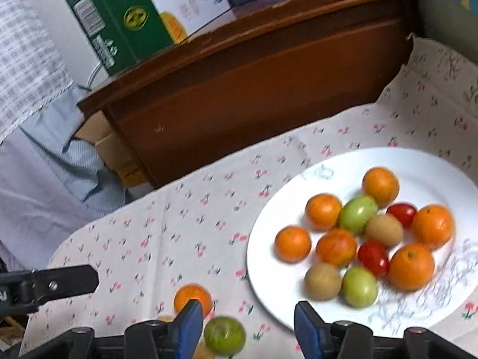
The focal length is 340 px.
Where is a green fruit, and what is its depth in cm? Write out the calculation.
Position in the image: (358, 291)
Edge pixels: (359, 266), (359, 308)
Size in the image = 308 − 266 = 42 px
Real size ≈ 2.8 cm
Depth = focal length × real size ÷ size in the image = 340 × 2.8 ÷ 42 = 22.7 cm
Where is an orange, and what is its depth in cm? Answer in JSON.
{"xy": [411, 268], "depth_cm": 19.8}
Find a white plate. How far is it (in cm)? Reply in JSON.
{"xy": [429, 178], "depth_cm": 26.6}
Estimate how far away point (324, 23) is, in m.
0.342
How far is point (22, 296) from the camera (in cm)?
13.7
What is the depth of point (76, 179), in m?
0.644
